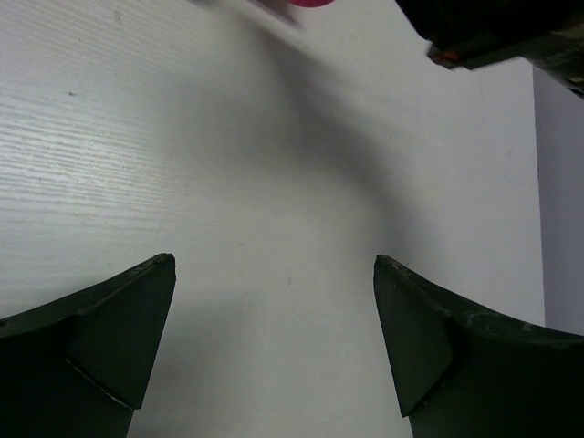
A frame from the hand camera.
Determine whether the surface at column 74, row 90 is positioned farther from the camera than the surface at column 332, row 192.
no
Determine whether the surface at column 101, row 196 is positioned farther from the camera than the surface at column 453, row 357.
yes
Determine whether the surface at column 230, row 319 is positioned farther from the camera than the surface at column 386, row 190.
no
